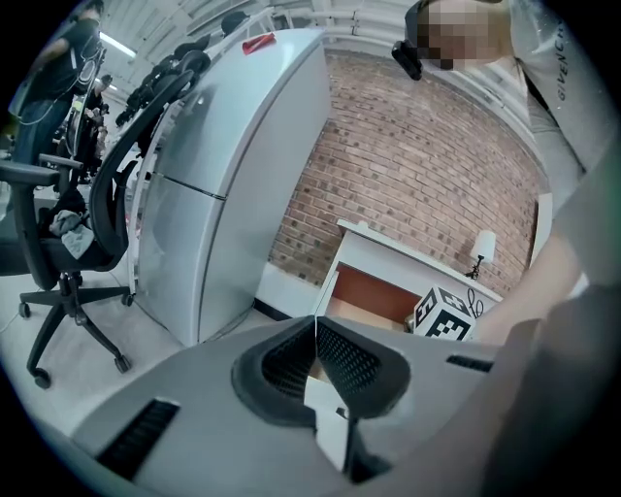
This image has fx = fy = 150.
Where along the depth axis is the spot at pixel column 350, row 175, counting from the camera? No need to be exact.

849 mm.

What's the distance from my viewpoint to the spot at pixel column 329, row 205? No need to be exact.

888 mm.

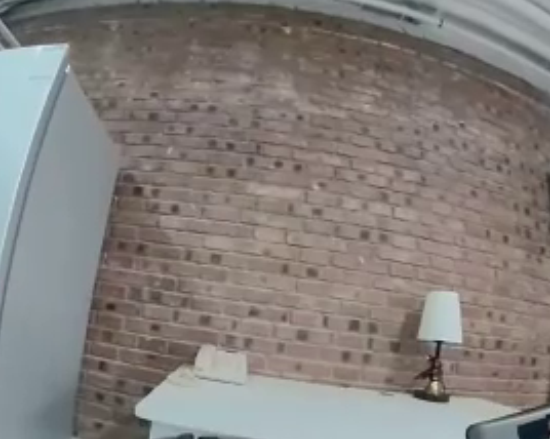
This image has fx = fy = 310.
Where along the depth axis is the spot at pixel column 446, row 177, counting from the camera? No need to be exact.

1419 mm.

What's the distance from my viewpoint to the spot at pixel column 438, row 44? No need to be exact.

1733 mm.

